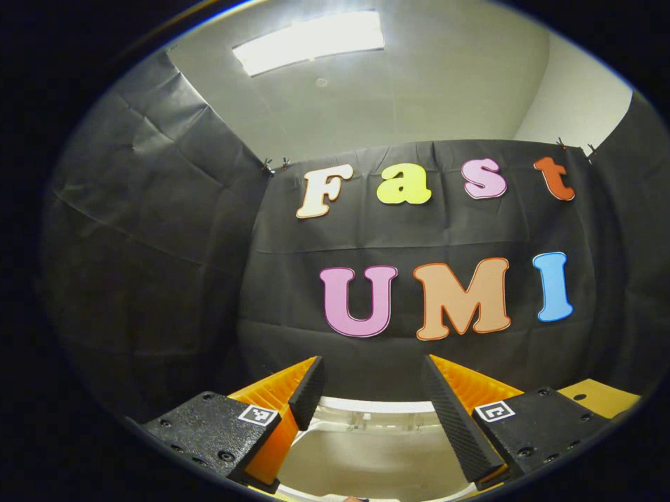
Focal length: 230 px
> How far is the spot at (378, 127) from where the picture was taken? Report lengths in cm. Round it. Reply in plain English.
It's roughly 171 centimeters from the lens.
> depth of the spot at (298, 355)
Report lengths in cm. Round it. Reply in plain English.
About 80 centimeters from the camera.
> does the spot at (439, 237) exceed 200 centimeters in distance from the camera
no
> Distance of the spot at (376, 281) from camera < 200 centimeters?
yes
